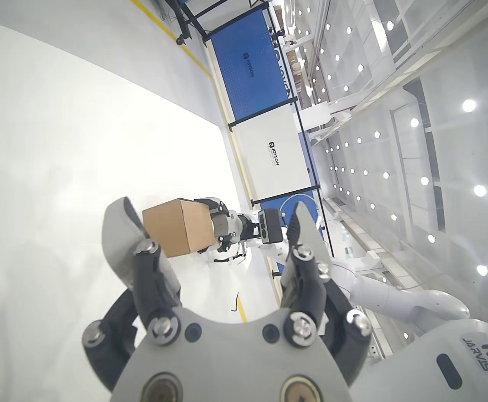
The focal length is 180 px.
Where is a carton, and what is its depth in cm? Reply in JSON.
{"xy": [178, 228], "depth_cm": 27.1}
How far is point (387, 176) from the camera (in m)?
4.952
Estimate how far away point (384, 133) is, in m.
4.608
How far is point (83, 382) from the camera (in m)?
0.164
